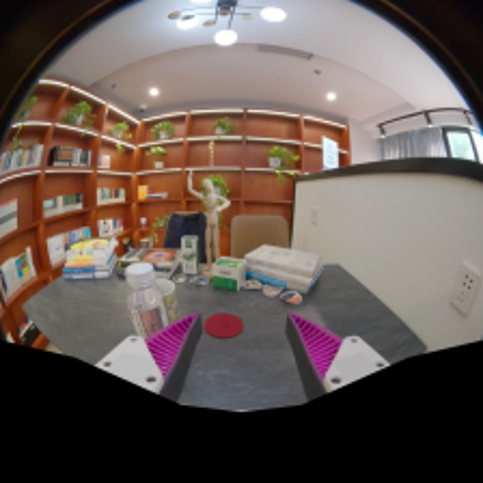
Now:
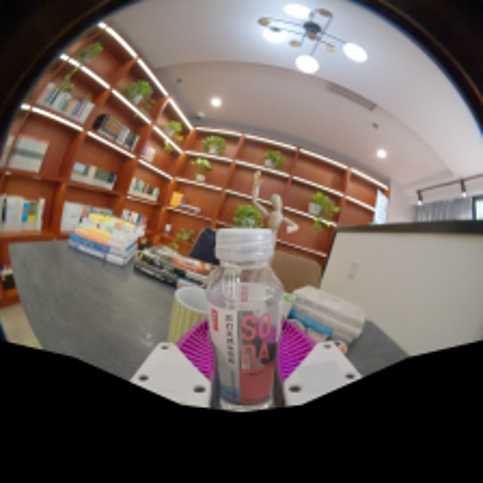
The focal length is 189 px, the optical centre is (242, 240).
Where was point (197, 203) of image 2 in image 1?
[163, 189]
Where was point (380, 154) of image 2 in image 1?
[330, 96]
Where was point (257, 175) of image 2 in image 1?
[211, 146]
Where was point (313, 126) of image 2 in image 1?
[254, 85]
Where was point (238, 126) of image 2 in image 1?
[181, 105]
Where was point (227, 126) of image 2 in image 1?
[171, 108]
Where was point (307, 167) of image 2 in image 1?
[258, 124]
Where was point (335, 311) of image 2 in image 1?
[283, 265]
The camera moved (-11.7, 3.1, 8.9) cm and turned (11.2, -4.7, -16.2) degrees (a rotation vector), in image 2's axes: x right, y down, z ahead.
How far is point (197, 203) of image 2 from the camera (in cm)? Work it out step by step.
Same point in image 1: (163, 189)
Lens distortion: too large to triangulate
Depth ≈ 272.0 cm
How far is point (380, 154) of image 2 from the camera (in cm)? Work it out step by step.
Same point in image 1: (330, 96)
Lens distortion: too large to triangulate
Depth ≈ 175.8 cm
